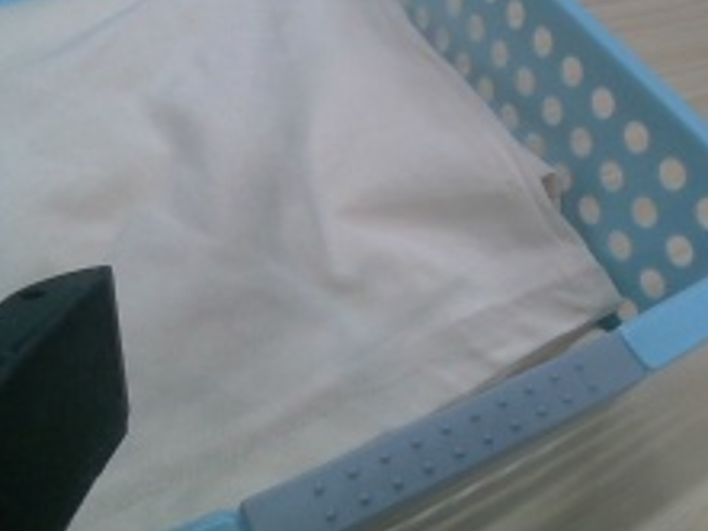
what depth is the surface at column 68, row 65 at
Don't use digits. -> twenty-three centimetres
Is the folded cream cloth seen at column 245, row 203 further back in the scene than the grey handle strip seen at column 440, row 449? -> yes
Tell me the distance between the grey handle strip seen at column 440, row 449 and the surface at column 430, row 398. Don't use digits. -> eight centimetres
